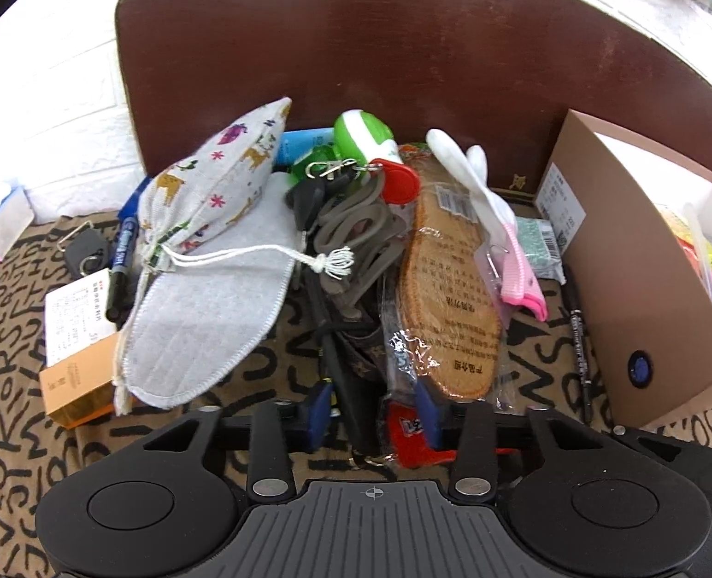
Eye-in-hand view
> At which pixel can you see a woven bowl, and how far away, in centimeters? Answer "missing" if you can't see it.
missing
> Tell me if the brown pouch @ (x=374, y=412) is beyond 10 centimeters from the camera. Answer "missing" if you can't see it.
missing
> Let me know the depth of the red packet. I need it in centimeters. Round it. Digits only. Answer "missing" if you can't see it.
15
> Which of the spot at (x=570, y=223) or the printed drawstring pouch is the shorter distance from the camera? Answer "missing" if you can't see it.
printed drawstring pouch
